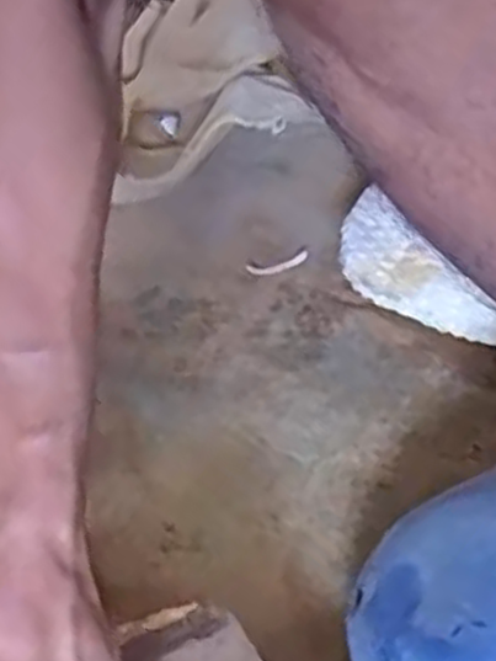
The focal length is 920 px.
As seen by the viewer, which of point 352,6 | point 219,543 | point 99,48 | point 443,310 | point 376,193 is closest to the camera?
point 352,6

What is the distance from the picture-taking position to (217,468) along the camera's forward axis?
1.764 ft

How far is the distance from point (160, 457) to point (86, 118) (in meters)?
0.246

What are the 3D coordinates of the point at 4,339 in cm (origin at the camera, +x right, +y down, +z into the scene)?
(-8.9, 0.4, 33.5)

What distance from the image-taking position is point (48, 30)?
0.345 m

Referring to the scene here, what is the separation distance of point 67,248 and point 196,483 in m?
0.220

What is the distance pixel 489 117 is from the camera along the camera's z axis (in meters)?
0.225

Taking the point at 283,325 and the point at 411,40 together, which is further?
the point at 283,325

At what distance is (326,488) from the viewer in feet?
1.736

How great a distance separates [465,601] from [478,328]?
0.230 metres

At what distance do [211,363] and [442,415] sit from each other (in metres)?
0.152

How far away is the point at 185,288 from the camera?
66.1 cm

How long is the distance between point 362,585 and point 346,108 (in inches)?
11.01

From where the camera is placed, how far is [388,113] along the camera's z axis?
0.230m

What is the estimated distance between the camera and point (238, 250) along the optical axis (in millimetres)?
686

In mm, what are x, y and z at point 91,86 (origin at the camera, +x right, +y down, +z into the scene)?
(-60, -92, 359)

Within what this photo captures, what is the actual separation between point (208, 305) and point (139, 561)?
21.1 cm

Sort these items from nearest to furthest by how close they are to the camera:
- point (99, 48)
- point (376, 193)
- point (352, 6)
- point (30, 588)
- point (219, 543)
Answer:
point (352, 6) < point (30, 588) < point (99, 48) < point (219, 543) < point (376, 193)

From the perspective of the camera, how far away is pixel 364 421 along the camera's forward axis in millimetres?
563

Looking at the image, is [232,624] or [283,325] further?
[283,325]

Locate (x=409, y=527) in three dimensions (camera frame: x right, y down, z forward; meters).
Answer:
(0.082, 0.100, 0.462)

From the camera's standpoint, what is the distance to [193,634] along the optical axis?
0.385 meters

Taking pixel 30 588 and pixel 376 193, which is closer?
pixel 30 588
